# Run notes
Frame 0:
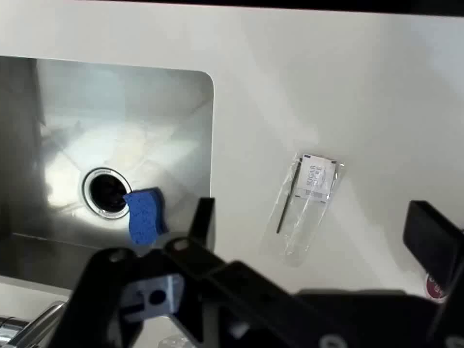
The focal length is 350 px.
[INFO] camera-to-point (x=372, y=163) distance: 0.459 metres.
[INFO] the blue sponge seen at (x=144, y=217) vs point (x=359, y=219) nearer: Point (x=359, y=219).
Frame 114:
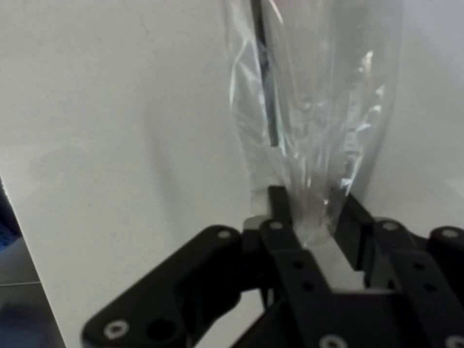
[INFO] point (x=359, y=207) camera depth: 0.145 metres.
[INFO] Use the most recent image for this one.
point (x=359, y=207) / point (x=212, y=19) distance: 0.097 metres.
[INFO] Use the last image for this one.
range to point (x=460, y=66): 0.143 metres.
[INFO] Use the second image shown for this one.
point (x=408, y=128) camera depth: 0.154 metres.
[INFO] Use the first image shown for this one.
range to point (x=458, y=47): 0.397 metres.
